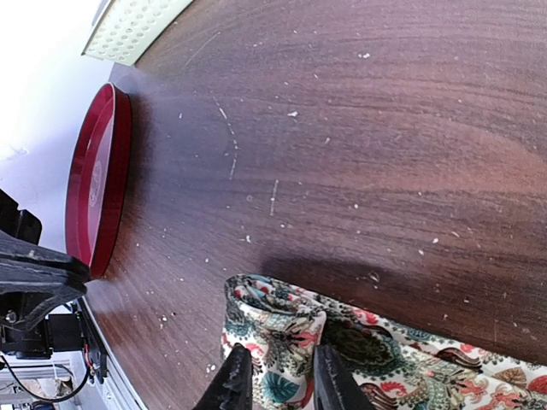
Which is nearer in depth, the surface at column 308, row 213 or the surface at column 212, row 184?
Answer: The surface at column 308, row 213.
Tell me the distance from the viewpoint to the surface at column 291, row 383. Report lengths in m.
Answer: 0.090 m.
The surface at column 329, row 282 is how far from the camera, in m?
Answer: 0.120 m.
Could you estimate how far the surface at column 319, row 243 is from the camera, in m?
Answer: 0.127 m.
Measure how far the surface at column 291, row 383 and the surface at column 329, row 282 are from each other. Report lengths in m.
Answer: 0.047 m.
